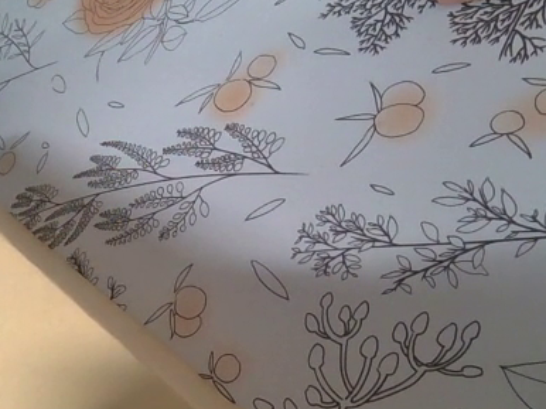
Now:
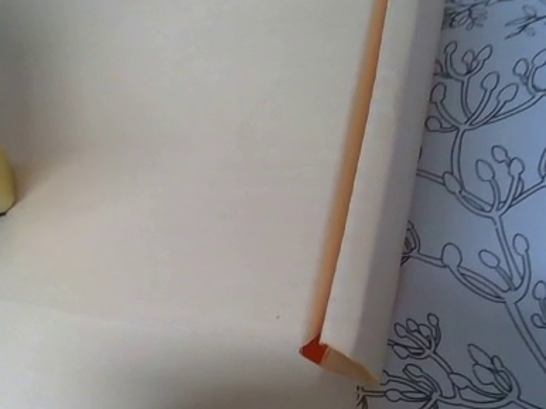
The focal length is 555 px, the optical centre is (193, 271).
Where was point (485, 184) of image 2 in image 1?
out of view
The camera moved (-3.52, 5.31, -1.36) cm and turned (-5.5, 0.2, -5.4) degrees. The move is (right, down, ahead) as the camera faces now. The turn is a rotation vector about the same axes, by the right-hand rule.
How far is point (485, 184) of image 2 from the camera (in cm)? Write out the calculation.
Match in image 1: out of view, so can't triangulate
Depth ≈ 12.4 cm
